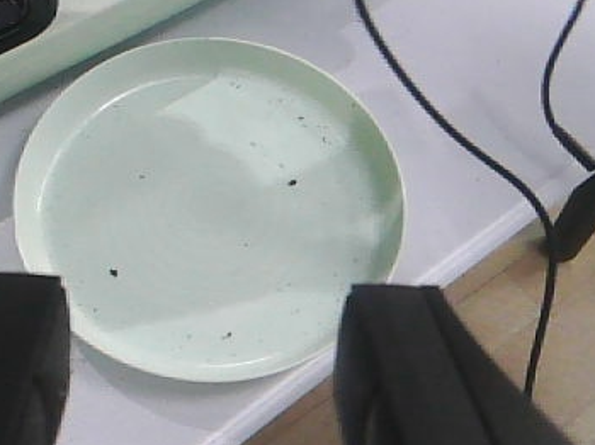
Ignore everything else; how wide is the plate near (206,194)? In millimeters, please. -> 183
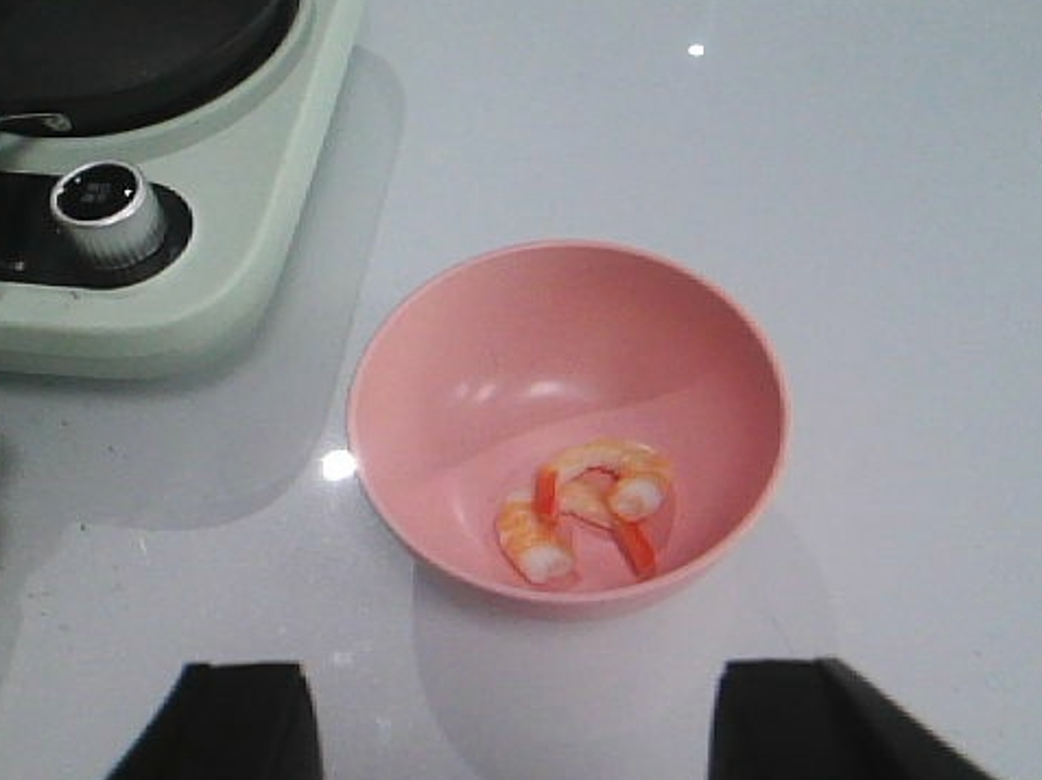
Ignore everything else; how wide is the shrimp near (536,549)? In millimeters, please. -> 19
